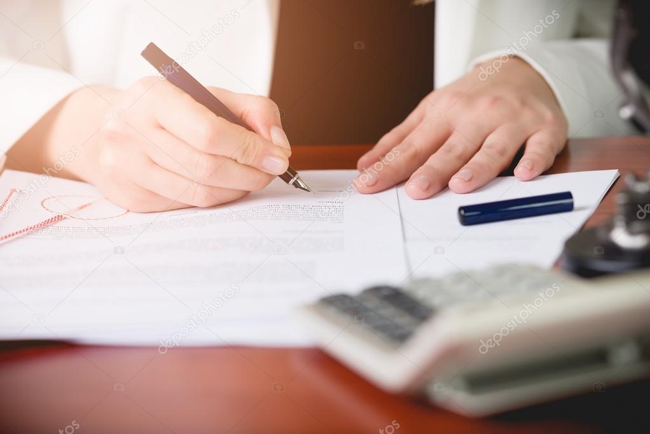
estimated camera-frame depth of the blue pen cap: 46 centimeters
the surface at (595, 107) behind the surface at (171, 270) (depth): 24 centimeters
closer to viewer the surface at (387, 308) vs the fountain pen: The surface at (387, 308)
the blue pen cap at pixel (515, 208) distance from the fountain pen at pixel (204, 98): 18 centimeters
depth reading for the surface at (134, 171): 51 centimeters
